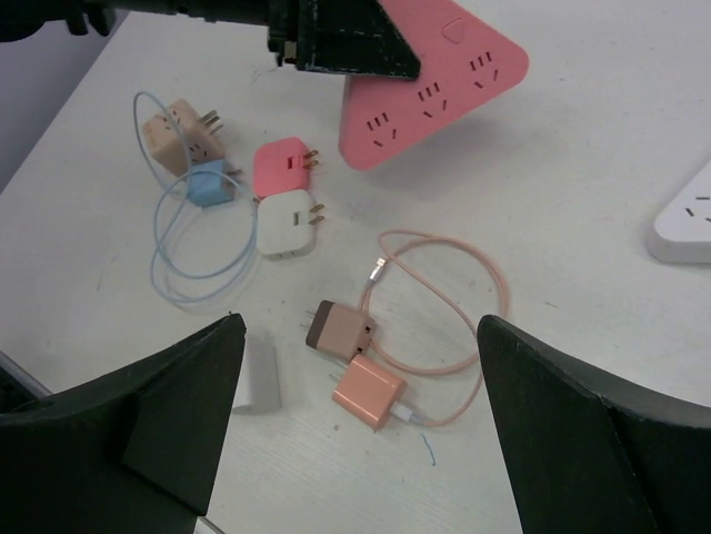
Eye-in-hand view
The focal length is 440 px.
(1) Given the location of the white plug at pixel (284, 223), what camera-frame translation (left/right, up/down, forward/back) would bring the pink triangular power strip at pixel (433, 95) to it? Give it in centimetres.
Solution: 12.4 cm left, then 7.6 cm down, then 11.2 cm forward
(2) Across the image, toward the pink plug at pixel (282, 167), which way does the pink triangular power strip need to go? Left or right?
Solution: Left
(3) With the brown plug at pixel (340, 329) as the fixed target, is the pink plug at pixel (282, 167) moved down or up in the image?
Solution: Down
